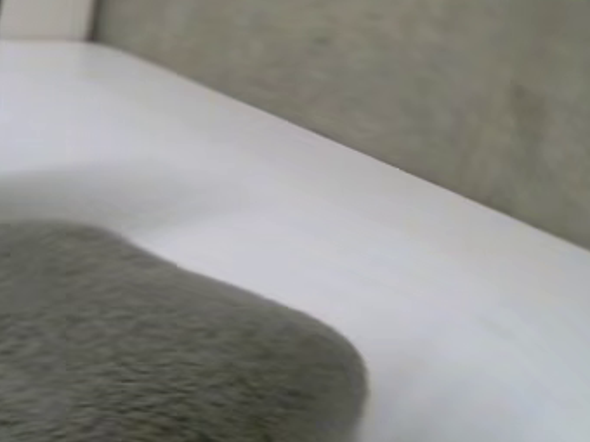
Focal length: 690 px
Given 24 cm, is the spot at (526,271) nearer the camera than that? (Y/N) -> N
Report the depth value at the spot at (356,222). Use centimeters. -> 55.2 cm or so.
In this picture, how far from the camera is the spot at (502,250) (centimeters)? -> Maybe 58.2 cm.
Report the depth value at the spot at (386,240). Use centimeters. -> About 53.2 cm from the camera.
Tell me how far it is between the spot at (356,222) and the spot at (160,215). Use centimeters. -> About 16.4 cm, straight-line.
Measure how far the spot at (125,226) and the spot at (502,250) are from each other. Use centimeters. -> Roughly 31.7 cm in a straight line.
So how far away from us is the spot at (160,215) in this picture (centimeters)? -> 46.8 cm, roughly.
Could you estimate how far the spot at (478,13) is from the camera (centimeters)? -> About 65.3 cm.
